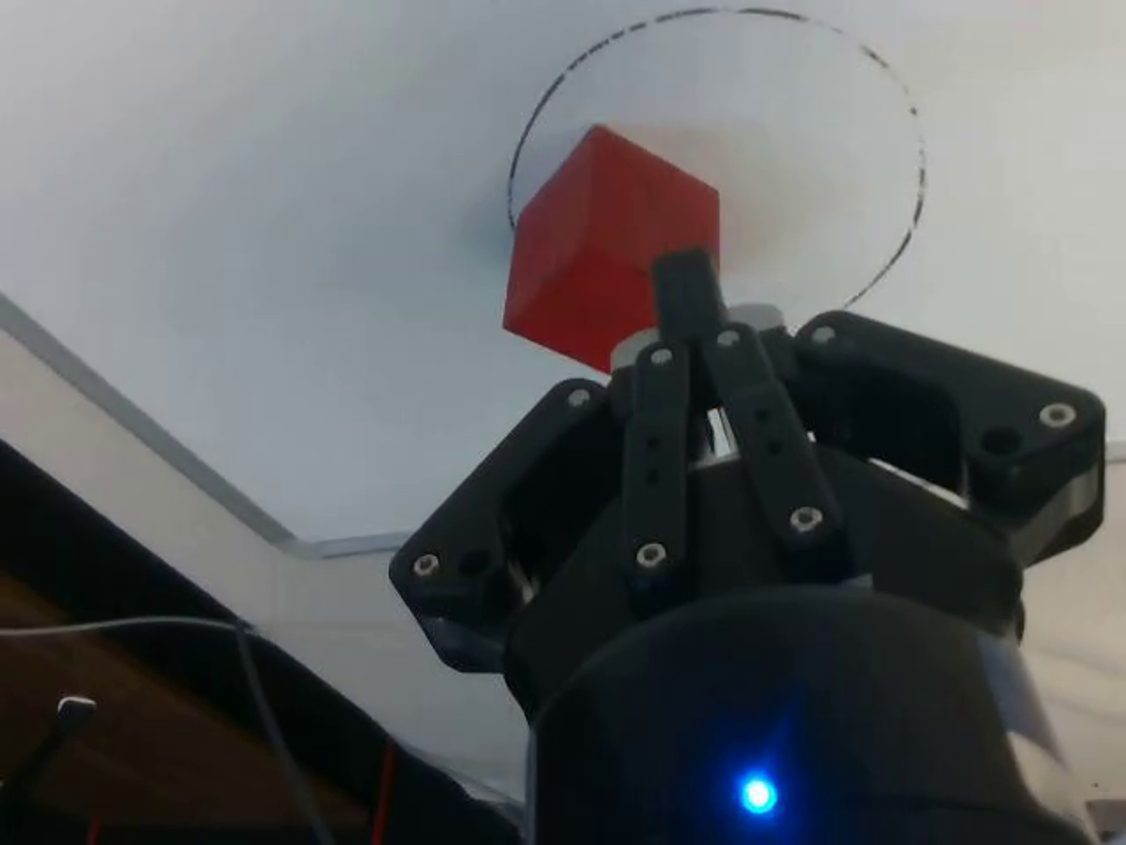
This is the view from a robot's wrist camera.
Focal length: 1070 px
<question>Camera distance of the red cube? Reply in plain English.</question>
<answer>The depth is 30 cm.</answer>
